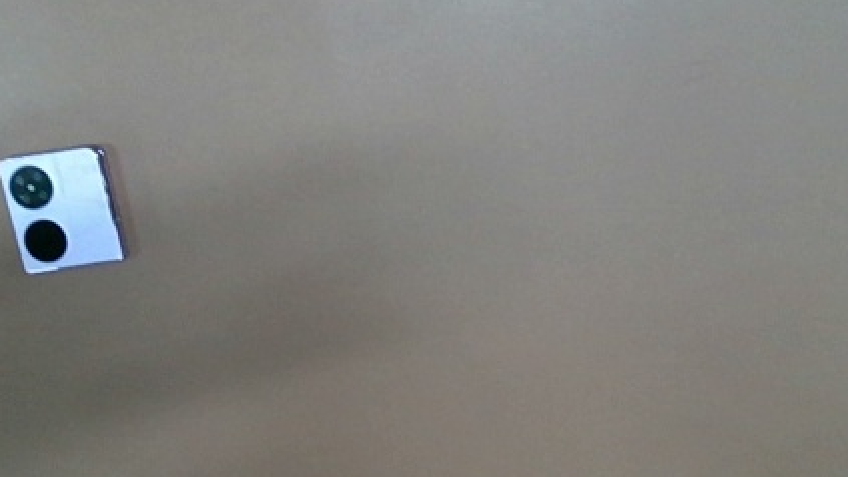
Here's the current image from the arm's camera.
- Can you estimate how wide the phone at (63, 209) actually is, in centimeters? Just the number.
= 7.8
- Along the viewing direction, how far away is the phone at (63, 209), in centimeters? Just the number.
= 55.3
